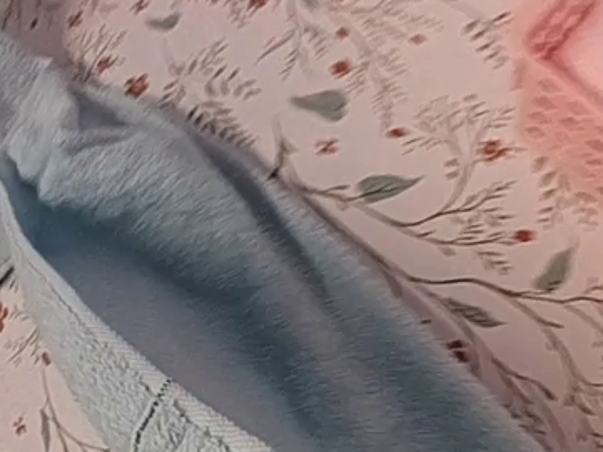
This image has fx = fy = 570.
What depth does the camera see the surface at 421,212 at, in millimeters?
279mm
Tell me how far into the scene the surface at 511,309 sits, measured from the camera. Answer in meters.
0.256m
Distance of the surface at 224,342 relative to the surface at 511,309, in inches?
5.3in
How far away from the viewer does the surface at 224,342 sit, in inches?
9.7in
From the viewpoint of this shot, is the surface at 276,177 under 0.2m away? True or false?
False
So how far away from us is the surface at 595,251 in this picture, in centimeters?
25.4cm
